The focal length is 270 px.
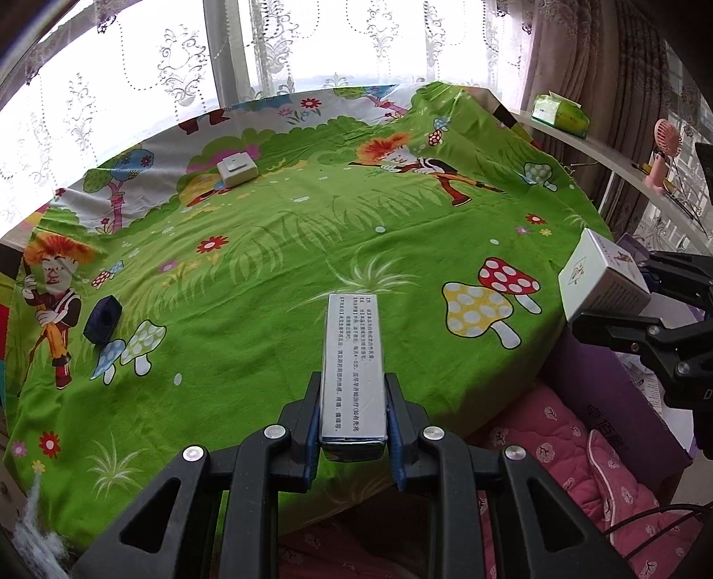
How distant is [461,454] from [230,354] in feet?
0.548

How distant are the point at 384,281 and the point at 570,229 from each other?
287 mm

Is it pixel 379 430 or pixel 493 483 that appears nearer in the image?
pixel 493 483

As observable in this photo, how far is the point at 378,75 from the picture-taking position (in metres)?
0.504

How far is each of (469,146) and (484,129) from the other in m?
0.061

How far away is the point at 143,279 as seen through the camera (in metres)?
0.249

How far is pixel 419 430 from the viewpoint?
3.19 inches

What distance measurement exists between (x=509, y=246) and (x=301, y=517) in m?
0.296

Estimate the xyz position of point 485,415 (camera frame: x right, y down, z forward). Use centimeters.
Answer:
(10.0, 8.0, 17.6)

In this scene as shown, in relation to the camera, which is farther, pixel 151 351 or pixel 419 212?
pixel 419 212

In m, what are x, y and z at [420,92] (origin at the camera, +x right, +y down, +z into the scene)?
(0.141, -0.445, 0.428)

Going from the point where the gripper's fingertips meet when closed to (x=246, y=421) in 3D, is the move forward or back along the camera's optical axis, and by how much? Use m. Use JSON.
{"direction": "forward", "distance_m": 0.021}

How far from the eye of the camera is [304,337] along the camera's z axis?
0.630 feet

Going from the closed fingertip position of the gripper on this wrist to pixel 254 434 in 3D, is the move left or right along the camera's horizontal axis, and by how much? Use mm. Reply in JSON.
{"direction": "left", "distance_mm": 30}

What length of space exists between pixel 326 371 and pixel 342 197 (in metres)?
0.272

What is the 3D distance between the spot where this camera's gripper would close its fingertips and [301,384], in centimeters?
5.2

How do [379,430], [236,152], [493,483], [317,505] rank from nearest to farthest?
[493,483] < [379,430] < [317,505] < [236,152]

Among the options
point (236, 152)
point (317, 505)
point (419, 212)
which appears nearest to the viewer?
point (317, 505)

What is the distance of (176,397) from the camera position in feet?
0.526

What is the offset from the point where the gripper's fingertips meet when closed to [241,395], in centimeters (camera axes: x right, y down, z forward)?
(-7.2, 2.2, 3.3)

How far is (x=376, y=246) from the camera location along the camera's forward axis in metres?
0.251

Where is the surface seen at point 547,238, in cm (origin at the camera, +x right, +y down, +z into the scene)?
(22.9, -8.2, 25.7)

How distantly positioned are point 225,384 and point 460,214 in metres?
0.295

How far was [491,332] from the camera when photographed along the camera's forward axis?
185mm

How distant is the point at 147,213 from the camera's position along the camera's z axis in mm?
359

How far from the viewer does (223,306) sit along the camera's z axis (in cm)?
21.5

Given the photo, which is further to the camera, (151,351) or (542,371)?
(542,371)
